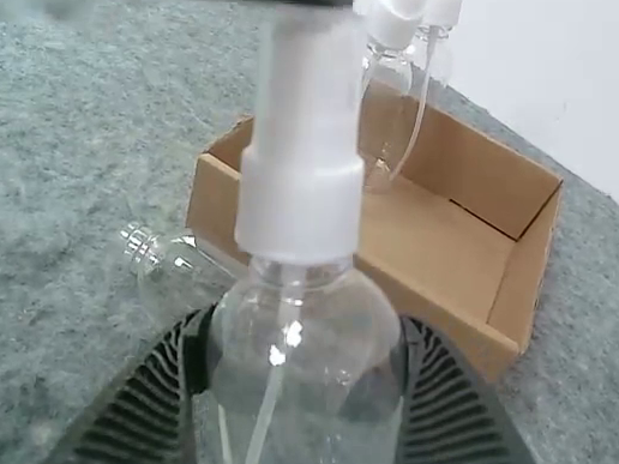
From the lens, the spot at pixel [554, 29] is about 37.7 cm away.
The camera is separated from the spot at pixel [311, 176] by 9.0 cm.
The scene depth at the spot at pixel [240, 399] is 10.9 cm.
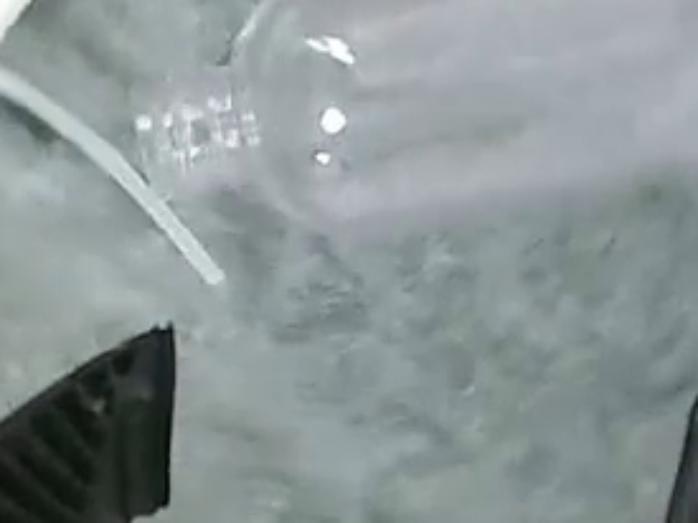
From the lens, the spot at pixel [574, 219] is about 20.2 cm away.
The camera is separated from the bare bottle at [602, 64] by 19.2 cm.
The scene depth at the spot at pixel [531, 95] is 19.3 cm.
